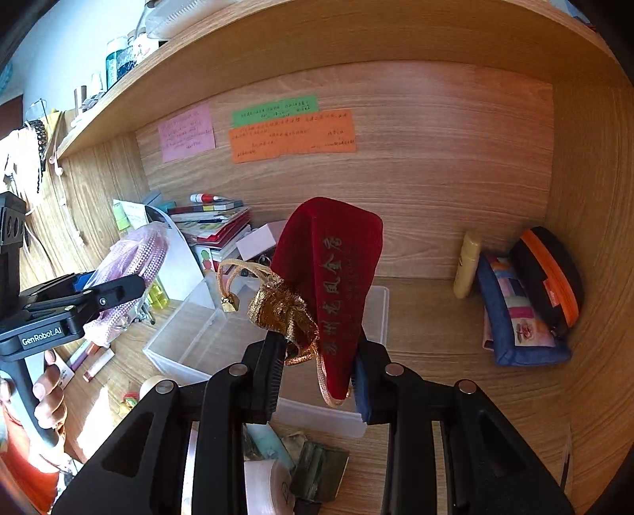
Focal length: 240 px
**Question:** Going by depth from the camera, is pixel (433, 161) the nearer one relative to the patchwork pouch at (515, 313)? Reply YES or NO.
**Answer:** NO

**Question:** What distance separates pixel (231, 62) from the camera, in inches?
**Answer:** approx. 8 inches

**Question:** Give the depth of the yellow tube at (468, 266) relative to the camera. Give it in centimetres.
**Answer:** approx. 30 centimetres

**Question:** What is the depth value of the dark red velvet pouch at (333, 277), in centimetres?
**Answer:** approx. 9 centimetres

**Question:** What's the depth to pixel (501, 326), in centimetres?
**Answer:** approx. 21 centimetres

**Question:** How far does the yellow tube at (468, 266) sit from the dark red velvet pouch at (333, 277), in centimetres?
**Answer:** approx. 30 centimetres

